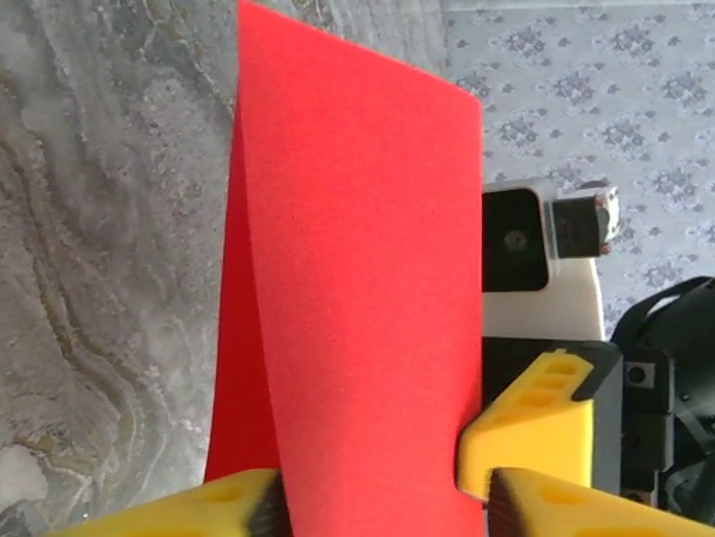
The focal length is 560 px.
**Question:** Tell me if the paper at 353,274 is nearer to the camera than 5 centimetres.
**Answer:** No

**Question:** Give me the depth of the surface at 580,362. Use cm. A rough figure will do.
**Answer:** 17 centimetres

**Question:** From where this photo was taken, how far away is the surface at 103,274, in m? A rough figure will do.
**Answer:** 0.17 metres

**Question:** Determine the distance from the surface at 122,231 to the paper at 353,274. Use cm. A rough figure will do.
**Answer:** 10 centimetres

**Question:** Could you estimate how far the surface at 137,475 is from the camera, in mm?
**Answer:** 187 millimetres

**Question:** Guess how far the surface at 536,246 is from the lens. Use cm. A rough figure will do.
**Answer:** 21 centimetres

